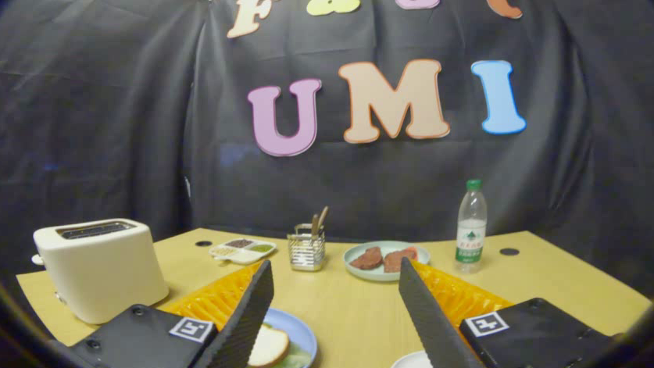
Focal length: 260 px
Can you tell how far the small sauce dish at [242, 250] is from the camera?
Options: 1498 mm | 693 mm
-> 693 mm
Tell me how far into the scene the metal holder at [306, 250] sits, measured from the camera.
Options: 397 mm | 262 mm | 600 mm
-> 600 mm
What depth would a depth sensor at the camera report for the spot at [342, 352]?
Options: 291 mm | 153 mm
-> 291 mm
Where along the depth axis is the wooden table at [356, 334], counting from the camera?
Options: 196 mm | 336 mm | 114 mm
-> 336 mm
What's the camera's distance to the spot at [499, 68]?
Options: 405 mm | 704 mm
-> 704 mm
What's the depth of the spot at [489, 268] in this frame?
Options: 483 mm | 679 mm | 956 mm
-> 483 mm
